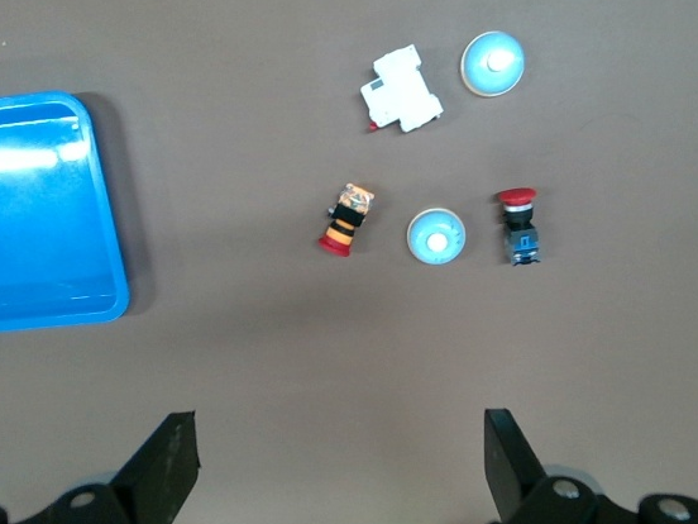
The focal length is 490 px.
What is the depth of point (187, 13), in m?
0.521
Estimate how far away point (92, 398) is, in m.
0.631
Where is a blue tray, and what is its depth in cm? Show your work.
Pixel: (44, 267)
Opposite edges: (27, 95), (48, 326)
Size in pixels = √((48 − 27)² + (326 − 95)²) = 232 px
Physical size ≈ 26.5 cm
Depth = focal length × physical size / size in pixels = 490 × 26.5 / 232 = 56.0 cm
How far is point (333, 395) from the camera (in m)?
0.609
